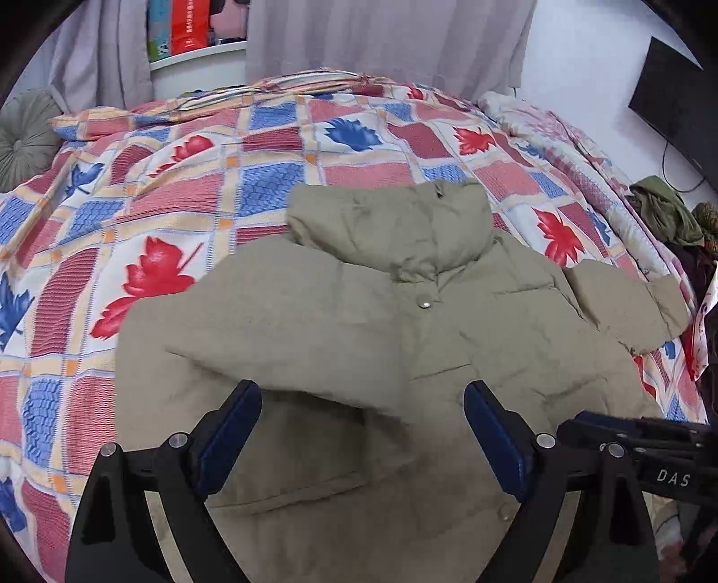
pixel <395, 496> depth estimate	16 centimetres
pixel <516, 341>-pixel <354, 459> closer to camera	pixel <354, 459>
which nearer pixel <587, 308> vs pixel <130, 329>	pixel <130, 329>
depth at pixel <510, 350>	24 centimetres
